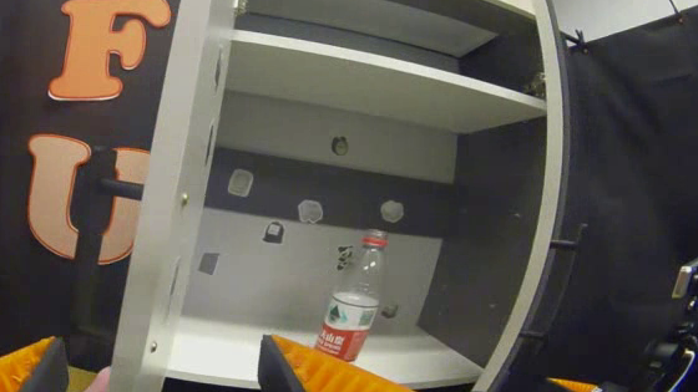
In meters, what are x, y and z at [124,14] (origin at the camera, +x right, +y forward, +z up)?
(-0.454, 0.675, 0.455)

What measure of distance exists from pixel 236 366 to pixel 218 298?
222 mm

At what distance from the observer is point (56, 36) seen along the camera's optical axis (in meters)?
0.618

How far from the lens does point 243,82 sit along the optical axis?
587 mm

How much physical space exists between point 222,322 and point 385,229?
34.3cm

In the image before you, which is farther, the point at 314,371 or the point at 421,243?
the point at 421,243

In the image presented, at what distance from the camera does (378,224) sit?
0.745m

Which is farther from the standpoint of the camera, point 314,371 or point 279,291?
point 279,291

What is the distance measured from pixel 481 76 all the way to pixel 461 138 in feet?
0.475

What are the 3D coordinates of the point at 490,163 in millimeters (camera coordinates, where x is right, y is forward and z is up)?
(263, 693, 55)

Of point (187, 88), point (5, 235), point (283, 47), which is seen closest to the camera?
point (187, 88)

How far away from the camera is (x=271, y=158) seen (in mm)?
669

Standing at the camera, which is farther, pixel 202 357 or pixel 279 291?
pixel 279 291

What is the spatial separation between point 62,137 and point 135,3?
0.386 meters

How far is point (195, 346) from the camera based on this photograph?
478 mm

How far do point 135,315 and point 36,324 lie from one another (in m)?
0.808

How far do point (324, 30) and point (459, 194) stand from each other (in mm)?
433

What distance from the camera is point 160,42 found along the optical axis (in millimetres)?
708

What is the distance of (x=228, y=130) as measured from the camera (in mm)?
641

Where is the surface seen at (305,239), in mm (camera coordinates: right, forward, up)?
(-73, 698, -86)

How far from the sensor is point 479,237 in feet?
2.248

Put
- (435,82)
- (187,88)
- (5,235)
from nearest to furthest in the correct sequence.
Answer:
(187,88) → (435,82) → (5,235)

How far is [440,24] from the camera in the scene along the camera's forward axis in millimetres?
639
